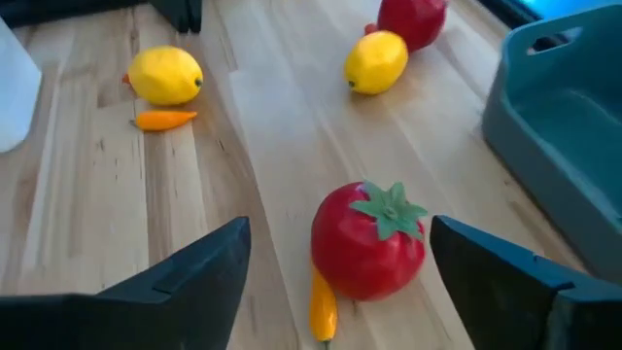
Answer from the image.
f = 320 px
For the fingertips to be even with the orange pepper, the arm must advance 59 millimetres.
The sideways correction needed to align the end effector with the orange pepper is 8 millimetres left.
For the arm to point straight at the orange pepper, its up/down shift in the gripper's own frame is 90 millimetres down.
